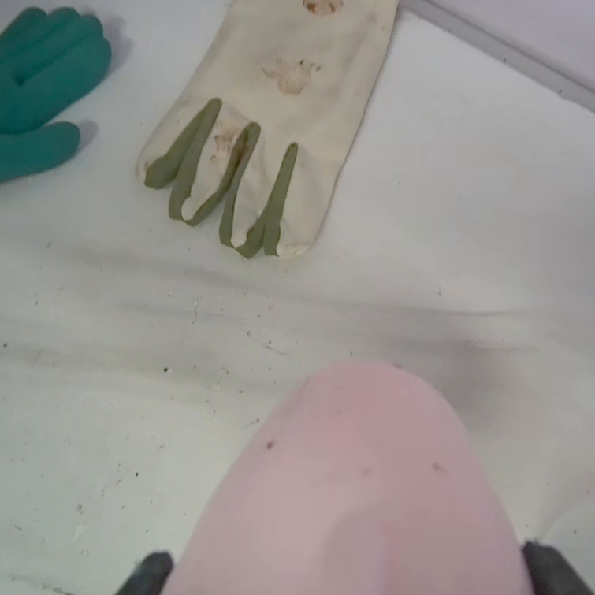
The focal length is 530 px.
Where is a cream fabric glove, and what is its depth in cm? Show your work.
Pixel: (286, 95)
Endpoints: (203, 57), (355, 136)
Size in the image = √((355 − 203)² + (136 − 57)²) = 171 px
Real size ≈ 13.7 cm
Distance = focal length × real size / size in the image = 530 × 13.7 / 171 = 42.5 cm
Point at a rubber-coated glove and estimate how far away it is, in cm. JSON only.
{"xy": [0, 120], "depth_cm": 38.8}
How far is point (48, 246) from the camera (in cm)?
37.2
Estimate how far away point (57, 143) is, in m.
0.384
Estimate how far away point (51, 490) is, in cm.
31.8
